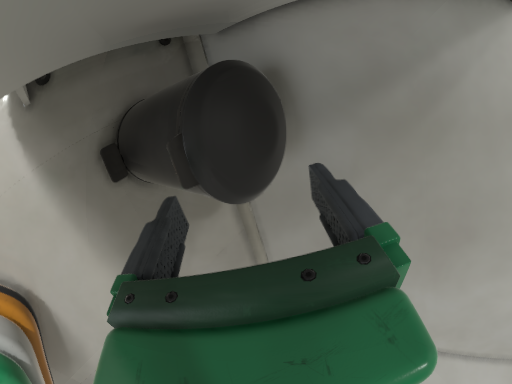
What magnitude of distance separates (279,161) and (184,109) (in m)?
0.21

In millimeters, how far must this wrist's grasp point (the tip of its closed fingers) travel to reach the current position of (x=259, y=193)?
237

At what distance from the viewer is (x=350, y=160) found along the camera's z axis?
495 millimetres

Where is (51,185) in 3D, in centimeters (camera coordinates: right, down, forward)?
(-49.1, -1.6, 35.6)

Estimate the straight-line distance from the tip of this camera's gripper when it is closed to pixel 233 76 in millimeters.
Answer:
222

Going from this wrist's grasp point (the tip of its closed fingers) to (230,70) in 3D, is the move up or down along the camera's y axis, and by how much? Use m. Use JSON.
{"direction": "up", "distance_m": 0.184}

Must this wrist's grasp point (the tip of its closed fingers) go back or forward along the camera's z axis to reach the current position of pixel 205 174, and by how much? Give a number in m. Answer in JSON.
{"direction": "forward", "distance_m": 0.138}

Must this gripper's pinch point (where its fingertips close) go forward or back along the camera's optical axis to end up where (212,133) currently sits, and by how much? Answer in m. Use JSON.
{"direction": "forward", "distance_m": 0.123}

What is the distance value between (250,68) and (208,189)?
209 mm

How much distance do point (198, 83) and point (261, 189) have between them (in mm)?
208

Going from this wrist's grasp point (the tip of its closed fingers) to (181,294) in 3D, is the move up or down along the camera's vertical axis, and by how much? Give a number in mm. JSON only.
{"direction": "down", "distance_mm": 29}

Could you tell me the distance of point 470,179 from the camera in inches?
12.23

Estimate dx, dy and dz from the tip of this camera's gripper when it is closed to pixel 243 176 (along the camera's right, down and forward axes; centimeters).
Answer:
(-1.1, -2.7, 17.9)

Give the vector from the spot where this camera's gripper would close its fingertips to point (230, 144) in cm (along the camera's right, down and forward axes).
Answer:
(-2.8, -7.0, 14.3)

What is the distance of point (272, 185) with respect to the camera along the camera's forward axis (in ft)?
2.33

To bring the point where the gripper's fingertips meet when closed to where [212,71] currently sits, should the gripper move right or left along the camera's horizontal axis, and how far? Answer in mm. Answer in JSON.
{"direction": "left", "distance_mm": 54}

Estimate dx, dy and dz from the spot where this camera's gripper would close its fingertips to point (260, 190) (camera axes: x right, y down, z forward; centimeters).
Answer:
(1.6, -0.6, 23.0)

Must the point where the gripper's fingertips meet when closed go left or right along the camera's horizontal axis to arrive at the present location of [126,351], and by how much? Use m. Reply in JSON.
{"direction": "left", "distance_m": 0.029}

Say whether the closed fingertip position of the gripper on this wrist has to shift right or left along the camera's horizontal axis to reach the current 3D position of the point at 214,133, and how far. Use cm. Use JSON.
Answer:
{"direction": "left", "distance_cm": 4.7}

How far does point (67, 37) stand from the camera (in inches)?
6.32
